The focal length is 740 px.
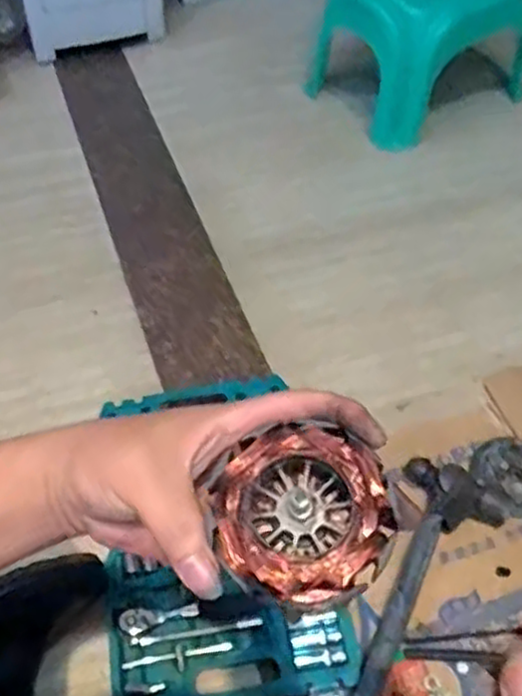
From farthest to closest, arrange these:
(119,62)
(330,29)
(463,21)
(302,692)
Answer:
(119,62)
(330,29)
(463,21)
(302,692)

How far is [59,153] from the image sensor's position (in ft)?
4.534

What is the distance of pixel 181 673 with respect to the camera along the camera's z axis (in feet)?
2.455

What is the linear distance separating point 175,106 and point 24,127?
1.106 ft

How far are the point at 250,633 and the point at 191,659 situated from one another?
0.220 feet

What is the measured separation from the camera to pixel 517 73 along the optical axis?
4.958 ft

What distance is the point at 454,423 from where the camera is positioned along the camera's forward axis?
0.979m

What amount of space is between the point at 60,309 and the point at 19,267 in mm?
108

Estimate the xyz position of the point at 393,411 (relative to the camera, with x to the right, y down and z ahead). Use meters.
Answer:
(0.174, 0.084, 0.993)

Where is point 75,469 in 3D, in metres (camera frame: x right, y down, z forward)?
(-0.084, 0.055, 0.329)

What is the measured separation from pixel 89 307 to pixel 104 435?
0.818 m

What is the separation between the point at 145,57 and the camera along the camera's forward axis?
1.694 m

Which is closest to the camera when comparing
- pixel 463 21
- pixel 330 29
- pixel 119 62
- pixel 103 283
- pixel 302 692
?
pixel 302 692

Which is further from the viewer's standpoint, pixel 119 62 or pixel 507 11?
pixel 119 62

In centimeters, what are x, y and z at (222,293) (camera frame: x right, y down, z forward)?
(-6.3, -8.7, 119.2)

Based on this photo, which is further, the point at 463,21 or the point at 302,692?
the point at 463,21

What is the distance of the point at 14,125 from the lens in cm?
142.9

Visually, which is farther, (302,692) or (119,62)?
(119,62)

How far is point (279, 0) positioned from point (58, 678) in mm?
1713

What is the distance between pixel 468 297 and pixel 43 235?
2.256 ft

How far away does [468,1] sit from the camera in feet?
4.336

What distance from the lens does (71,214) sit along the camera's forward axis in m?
1.265

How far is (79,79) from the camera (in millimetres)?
1586
